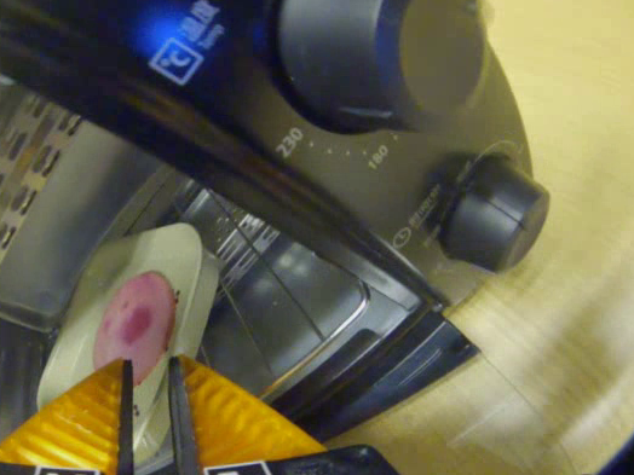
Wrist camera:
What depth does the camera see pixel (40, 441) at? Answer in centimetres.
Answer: The camera sees pixel (40, 441) at a depth of 6.4 centimetres.
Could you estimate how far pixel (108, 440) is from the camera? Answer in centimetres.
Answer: Seen from the camera, pixel (108, 440) lies at a depth of 7.5 centimetres.
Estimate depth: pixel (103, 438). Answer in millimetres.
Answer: Relative to the camera, pixel (103, 438) sits at a depth of 75 millimetres.
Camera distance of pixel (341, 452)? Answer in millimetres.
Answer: The estimated depth of pixel (341, 452) from the camera is 83 millimetres.
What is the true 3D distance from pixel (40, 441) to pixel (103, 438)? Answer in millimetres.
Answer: A string stretched from pixel (40, 441) to pixel (103, 438) would measure 16 millimetres.
